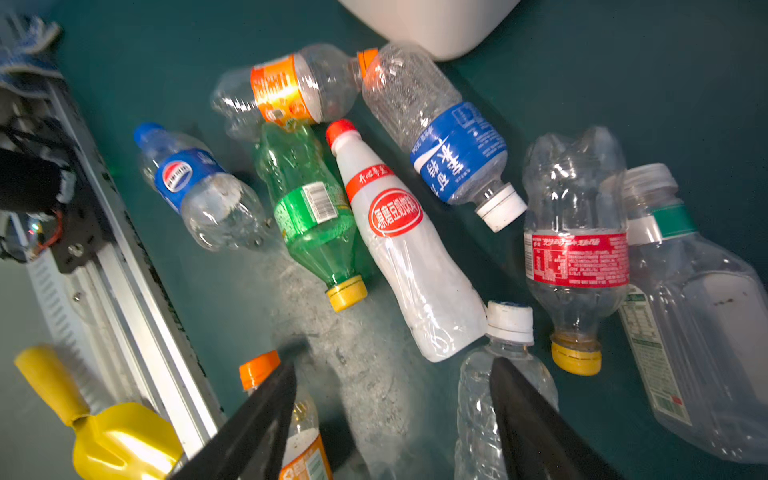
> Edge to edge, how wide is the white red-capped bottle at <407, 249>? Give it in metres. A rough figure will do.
approx. 0.05 metres
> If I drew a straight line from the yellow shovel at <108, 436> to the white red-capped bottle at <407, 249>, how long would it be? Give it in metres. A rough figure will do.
approx. 0.32 metres
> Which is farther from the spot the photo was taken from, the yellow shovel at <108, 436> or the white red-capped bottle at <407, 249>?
the yellow shovel
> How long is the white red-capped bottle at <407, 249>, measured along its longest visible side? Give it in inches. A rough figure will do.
approx. 8 inches
